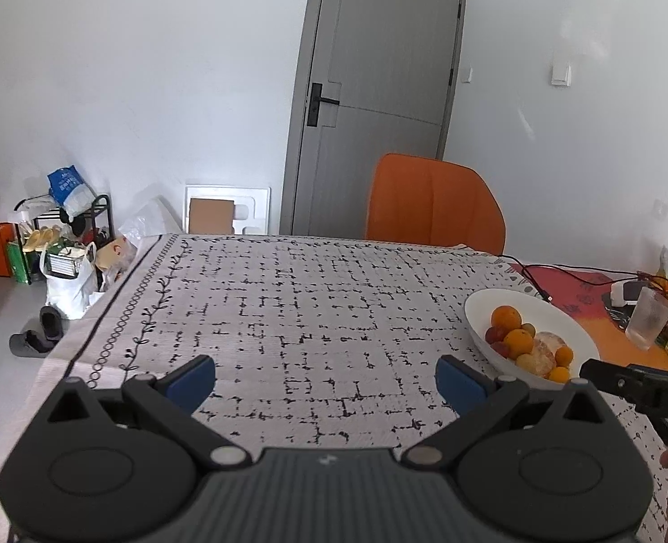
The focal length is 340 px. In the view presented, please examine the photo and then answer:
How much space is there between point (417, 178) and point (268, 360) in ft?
2.47

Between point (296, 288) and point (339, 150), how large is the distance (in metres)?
1.44

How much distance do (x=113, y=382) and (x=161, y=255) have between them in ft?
0.90

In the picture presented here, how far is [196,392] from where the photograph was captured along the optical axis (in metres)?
0.11

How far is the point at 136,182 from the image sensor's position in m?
1.58

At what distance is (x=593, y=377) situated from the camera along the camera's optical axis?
17.5cm

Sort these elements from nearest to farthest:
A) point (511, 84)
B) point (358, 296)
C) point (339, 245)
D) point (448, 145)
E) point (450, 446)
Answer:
point (450, 446) → point (358, 296) → point (339, 245) → point (511, 84) → point (448, 145)

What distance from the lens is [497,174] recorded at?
136.3cm

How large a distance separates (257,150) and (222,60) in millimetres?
535

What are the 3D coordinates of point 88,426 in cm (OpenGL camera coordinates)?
(-5.6, -3.5, -5.6)

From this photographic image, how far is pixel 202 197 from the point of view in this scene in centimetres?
166.4

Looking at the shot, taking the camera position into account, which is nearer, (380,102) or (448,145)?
(380,102)

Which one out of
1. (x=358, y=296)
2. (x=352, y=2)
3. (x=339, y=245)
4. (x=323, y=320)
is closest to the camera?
(x=323, y=320)

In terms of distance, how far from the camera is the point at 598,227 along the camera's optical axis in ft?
2.72

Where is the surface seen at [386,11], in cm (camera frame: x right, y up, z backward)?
(28.9, 140.5, -139.2)

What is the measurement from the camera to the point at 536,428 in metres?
0.06

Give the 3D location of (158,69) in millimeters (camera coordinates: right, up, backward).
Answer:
(-904, 1058, -1329)

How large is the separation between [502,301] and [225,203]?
154.5 cm

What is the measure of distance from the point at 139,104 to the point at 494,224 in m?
1.74

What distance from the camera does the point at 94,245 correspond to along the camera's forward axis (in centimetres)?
136.1

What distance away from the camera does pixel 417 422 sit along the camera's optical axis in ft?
0.90

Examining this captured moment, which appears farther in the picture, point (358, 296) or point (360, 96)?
point (360, 96)
